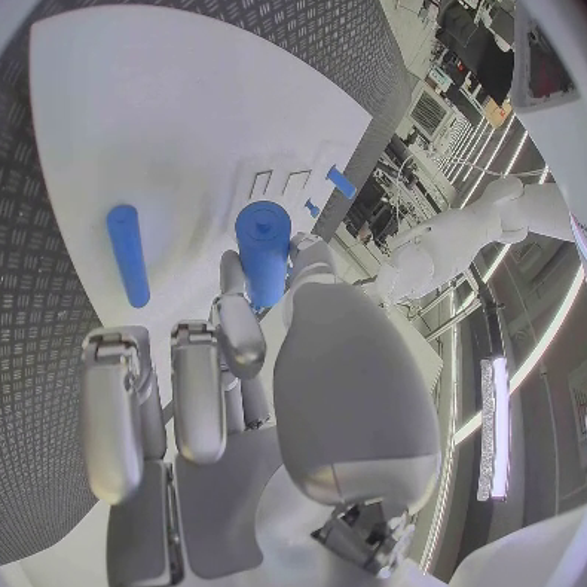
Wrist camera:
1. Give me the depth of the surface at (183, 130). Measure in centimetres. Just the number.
7.5
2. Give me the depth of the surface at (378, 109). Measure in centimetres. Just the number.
27.6
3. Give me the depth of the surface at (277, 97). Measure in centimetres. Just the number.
10.9
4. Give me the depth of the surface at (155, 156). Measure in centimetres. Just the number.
7.1
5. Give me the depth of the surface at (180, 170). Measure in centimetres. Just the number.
8.8
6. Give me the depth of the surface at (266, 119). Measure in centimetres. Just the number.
11.6
